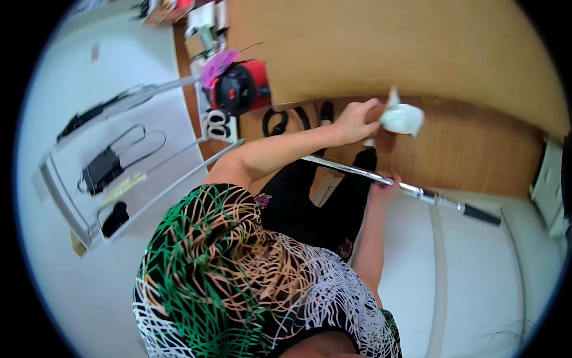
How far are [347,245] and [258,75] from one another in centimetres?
86.3

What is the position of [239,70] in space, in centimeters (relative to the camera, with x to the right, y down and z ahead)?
(-31.0, -56.7, 81.7)

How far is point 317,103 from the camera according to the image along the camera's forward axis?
104.6 cm

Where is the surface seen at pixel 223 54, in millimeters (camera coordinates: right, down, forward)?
(-390, -643, 741)

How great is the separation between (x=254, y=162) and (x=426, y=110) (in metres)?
0.996

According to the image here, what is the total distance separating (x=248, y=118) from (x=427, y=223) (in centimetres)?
147.7

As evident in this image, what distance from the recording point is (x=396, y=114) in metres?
0.317

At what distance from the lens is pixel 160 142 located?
85.5cm

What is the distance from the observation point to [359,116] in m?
0.343

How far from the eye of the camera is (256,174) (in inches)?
13.72

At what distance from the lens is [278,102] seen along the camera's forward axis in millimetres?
635

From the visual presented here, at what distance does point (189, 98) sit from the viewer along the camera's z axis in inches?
54.45

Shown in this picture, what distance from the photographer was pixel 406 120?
12.74 inches

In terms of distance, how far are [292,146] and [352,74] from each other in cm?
29.9

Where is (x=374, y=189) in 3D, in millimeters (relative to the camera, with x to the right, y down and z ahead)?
(233, 38, 515)

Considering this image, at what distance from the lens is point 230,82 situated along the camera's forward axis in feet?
2.491

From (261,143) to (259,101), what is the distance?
66.2 cm

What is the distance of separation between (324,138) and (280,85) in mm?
349
